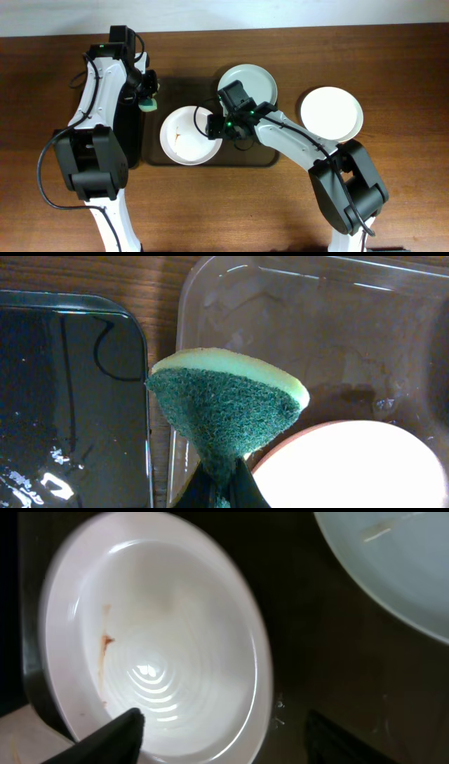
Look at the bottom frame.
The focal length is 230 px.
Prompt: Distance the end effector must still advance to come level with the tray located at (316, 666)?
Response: 33 mm

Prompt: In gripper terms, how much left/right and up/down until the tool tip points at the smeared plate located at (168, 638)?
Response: left: 38 mm, up: 4 mm

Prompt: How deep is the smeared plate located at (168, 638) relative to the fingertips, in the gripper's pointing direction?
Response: 72 mm

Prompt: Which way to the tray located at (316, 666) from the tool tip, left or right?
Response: right

